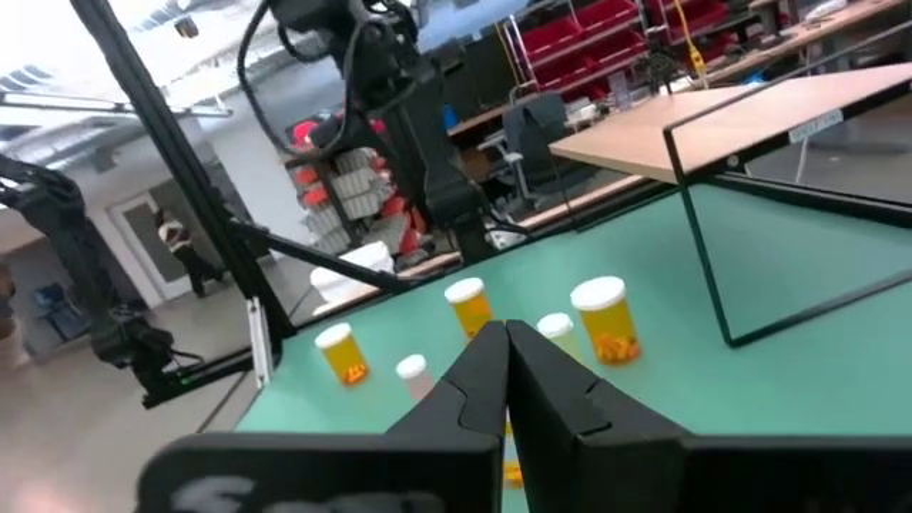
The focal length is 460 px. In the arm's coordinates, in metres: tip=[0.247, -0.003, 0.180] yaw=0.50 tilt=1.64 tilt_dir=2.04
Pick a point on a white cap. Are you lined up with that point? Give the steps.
White cap: at (596, 294)
Where the gripper would land if lowered straight down: below the image
Error right in the image ≈ 0.061 m
Error up in the image ≈ 0.263 m
Image right, in the arm's axes = (cos(yaw), sin(yaw)) = (cos(0.50), sin(0.50)) = (0.878, 0.479)
Image up, in the arm's axes = (-sin(yaw), cos(yaw)) = (-0.479, 0.878)
Move = error right × image right + error up × image up = 0.061 × (0.878, 0.479) + 0.263 × (-0.479, 0.878) = (-0.072, 0.260) m
Goal = tip + move = (0.247, -0.003) + (-0.072, 0.260) = (0.175, 0.257) m
Length of the move = √((-0.072)² + 0.260²) = 0.270 m
Lined up (within 0.02 m)? 0.270 ≥ 0.02, so no
